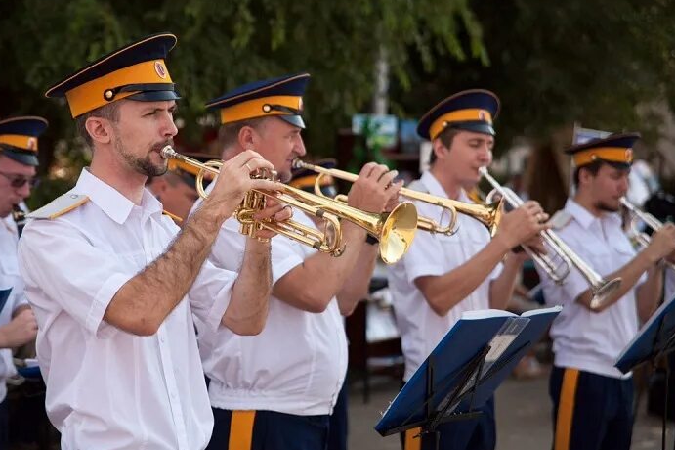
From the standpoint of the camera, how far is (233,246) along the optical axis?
3768mm

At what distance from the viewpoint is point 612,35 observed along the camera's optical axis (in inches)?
340

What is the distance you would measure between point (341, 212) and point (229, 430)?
101 cm

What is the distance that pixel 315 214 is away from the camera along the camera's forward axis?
3.29m

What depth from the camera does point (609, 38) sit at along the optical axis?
8.70 metres

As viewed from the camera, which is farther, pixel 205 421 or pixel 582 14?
pixel 582 14

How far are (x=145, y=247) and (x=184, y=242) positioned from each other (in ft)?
0.76

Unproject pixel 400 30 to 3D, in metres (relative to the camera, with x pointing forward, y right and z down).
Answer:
(7.18, 0.46, -1.41)

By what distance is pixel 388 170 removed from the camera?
148 inches

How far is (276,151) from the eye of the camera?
3.99 meters

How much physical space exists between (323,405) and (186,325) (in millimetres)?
1044

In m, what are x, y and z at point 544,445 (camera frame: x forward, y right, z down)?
(7.74, 1.61, 1.72)

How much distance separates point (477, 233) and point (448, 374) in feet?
5.25

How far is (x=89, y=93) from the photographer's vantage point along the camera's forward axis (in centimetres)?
291

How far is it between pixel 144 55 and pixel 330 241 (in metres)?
0.94

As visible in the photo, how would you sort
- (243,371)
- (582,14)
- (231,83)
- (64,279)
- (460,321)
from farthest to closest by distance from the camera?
(582,14) → (231,83) → (243,371) → (460,321) → (64,279)

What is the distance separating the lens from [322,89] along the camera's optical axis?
7.04m

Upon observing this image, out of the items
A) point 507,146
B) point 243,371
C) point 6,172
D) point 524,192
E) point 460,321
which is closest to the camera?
point 460,321

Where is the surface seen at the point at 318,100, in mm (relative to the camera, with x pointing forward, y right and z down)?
(7358, -138, -928)

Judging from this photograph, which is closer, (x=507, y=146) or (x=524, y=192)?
(x=507, y=146)

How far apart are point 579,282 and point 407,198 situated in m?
1.12

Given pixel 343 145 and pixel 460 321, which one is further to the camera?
pixel 343 145

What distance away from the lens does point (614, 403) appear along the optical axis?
16.7 feet
